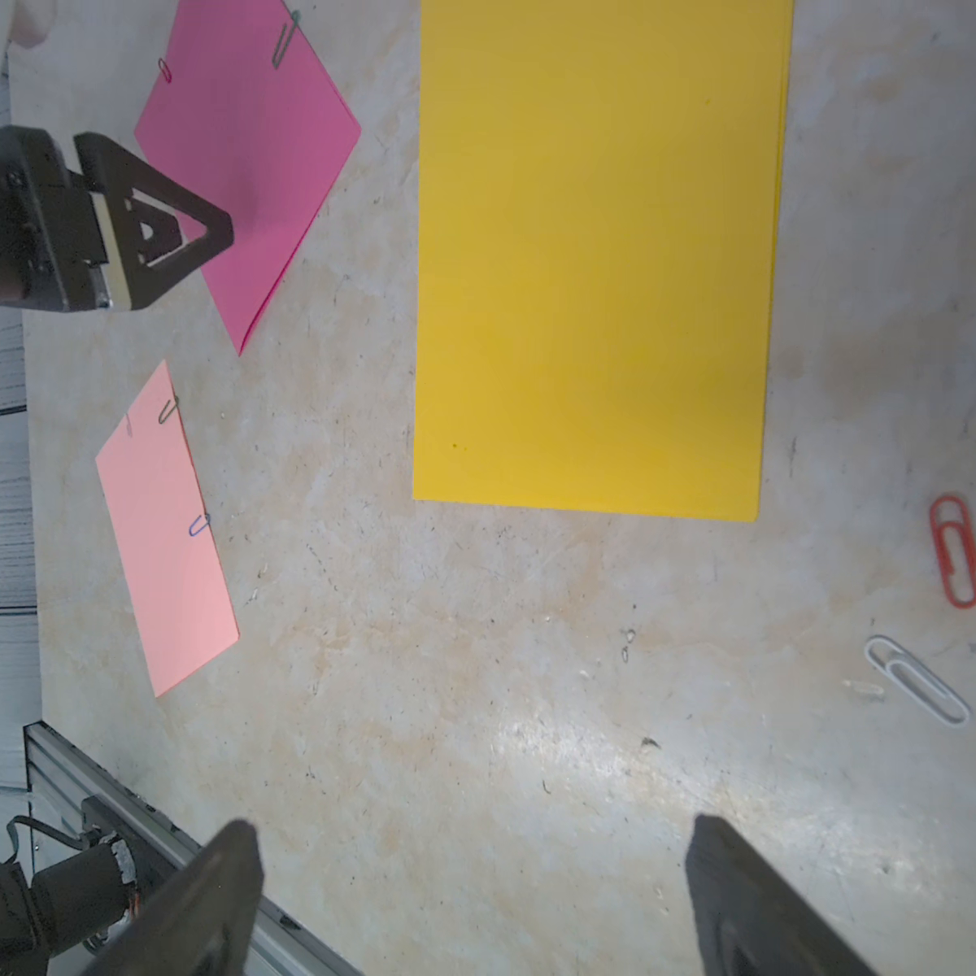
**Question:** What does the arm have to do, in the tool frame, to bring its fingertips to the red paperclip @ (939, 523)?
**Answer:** right by 0.121 m, up by 0.022 m and forward by 0.067 m

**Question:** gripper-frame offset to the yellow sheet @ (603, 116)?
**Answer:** right by 0.042 m, up by 0.120 m and forward by 0.168 m

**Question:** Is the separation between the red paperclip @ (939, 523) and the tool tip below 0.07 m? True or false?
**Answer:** false

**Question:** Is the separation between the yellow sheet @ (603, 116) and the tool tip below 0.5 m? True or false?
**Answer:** true

